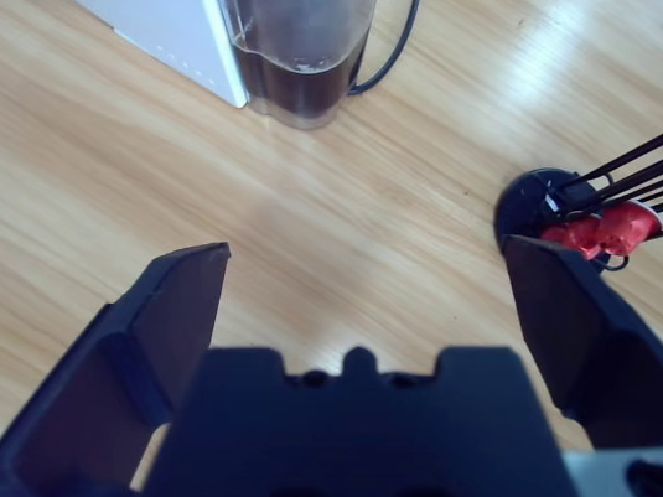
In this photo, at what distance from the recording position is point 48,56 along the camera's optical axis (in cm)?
31.3

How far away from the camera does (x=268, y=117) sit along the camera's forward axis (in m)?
0.319

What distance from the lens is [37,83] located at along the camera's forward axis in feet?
1.012

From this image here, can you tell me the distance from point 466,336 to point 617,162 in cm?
16.8

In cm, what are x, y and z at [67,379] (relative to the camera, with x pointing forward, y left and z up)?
(6.4, 4.4, -2.2)

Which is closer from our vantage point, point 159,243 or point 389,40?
point 159,243

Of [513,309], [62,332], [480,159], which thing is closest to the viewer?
[62,332]

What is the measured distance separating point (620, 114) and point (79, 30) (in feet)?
1.632

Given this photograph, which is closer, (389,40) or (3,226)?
(3,226)

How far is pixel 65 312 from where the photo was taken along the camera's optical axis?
10.96 inches

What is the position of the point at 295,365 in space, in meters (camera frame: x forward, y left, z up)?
(0.284, 0.028, -0.090)

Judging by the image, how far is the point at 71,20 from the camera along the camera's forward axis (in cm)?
32.1

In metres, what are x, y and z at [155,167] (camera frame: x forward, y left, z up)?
(0.303, 0.138, 0.063)

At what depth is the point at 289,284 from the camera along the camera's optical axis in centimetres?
29.5

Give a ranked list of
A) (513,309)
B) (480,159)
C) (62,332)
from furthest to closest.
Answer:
(480,159) → (513,309) → (62,332)

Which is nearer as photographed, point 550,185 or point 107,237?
point 107,237

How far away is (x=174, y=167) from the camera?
304 mm

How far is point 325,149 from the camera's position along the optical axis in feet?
1.042

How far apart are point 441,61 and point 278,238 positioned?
22.5cm

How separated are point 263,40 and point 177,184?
0.440ft

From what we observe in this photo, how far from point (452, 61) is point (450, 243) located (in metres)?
0.175

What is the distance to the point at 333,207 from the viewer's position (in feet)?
1.013

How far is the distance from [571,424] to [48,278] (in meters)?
0.427
